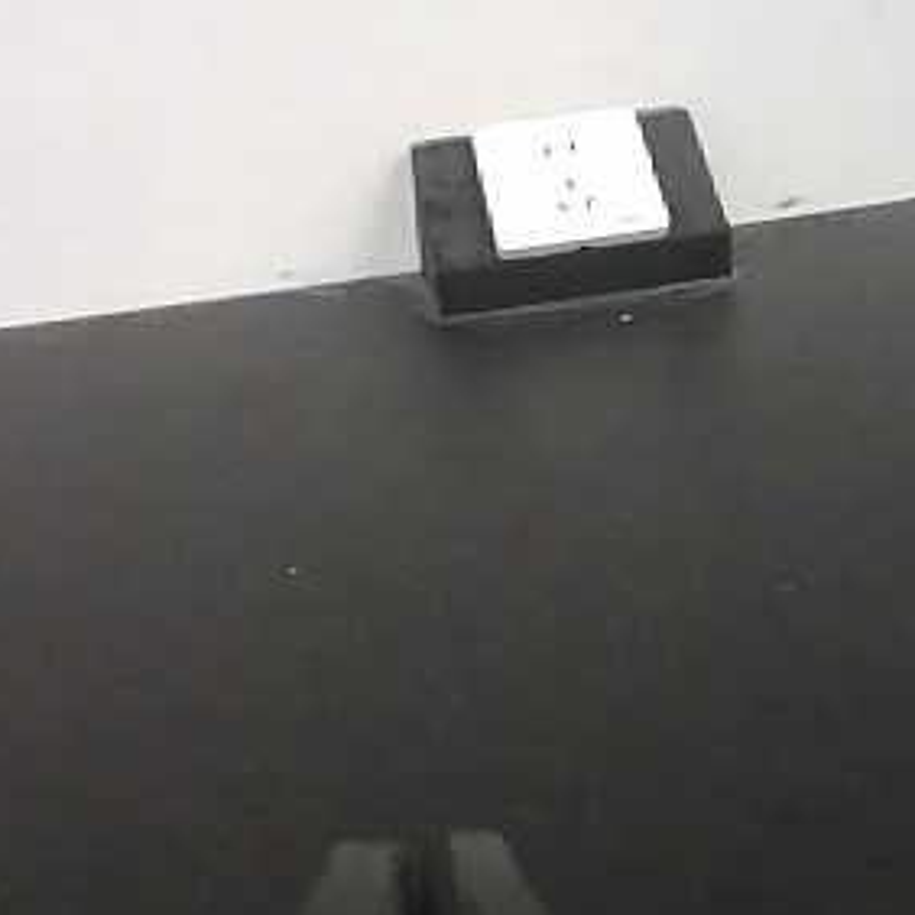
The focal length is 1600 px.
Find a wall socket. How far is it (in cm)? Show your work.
Location: (569, 180)
Opposite edges: (486, 193), (653, 169)
Span in the image = sqrt((653 - 486)^2 + (193 - 169)^2) = 169 px
Actual span ≈ 8.6 cm
Depth = focal length * actual span / span in the image = 1600 * 8.6 / 169 = 81.4 cm
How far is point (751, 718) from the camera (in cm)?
43.6
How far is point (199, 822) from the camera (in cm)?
41.6
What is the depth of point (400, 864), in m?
0.109
